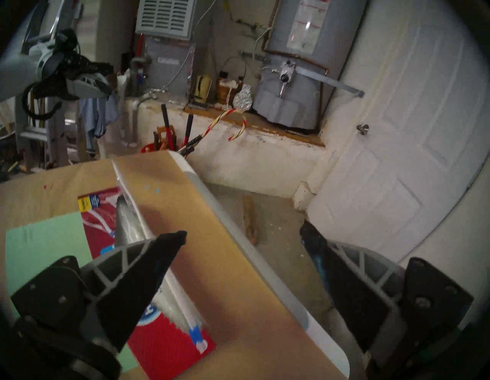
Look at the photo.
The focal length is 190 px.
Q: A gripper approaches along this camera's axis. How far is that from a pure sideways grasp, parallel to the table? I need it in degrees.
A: 38 deg
